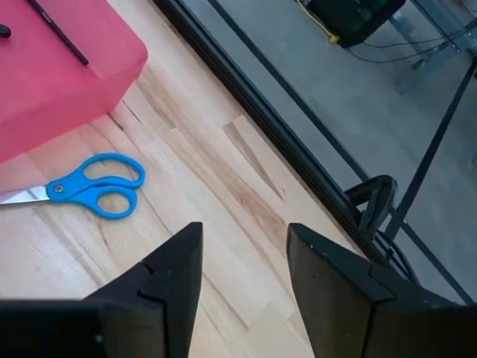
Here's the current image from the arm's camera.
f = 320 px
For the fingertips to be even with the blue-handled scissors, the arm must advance 14 cm.
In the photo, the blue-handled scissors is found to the left of the gripper.
